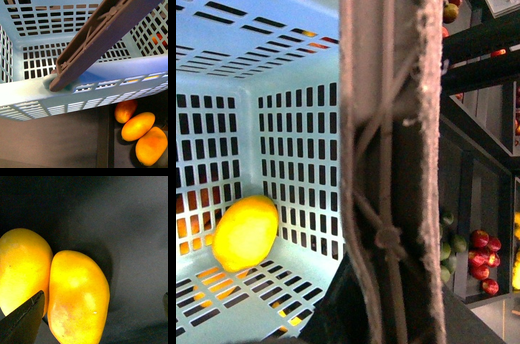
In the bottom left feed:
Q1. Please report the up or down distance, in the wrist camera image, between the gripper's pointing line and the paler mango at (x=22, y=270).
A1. up: 0.3 centimeters

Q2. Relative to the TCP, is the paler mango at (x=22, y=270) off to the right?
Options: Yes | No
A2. No

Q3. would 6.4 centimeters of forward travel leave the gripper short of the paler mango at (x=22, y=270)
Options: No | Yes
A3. No

